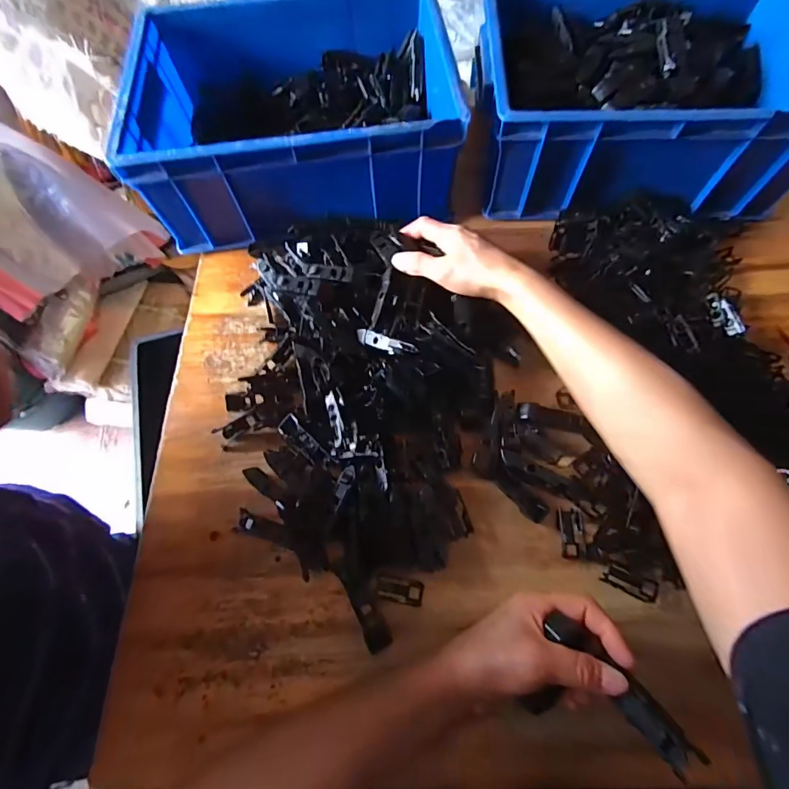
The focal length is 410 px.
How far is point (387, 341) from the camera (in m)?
0.372
